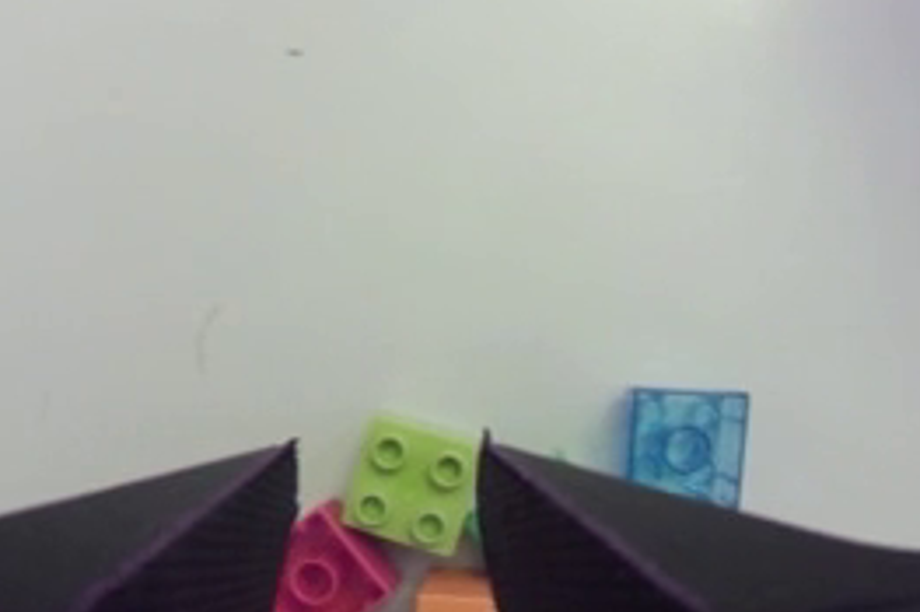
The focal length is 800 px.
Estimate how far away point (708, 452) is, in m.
0.192
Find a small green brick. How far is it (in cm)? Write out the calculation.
Position in the image: (411, 491)
Edge pixels: (399, 540), (431, 432)
Span in the image = √((431 − 399)² + (540 − 432)²) = 113 px
Actual span ≈ 3.0 cm
Distance from the camera = focal length × actual span ÷ span in the image = 800 × 3.0 ÷ 113 = 21.2 cm
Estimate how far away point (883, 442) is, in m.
0.197
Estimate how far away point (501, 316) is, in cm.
22.4
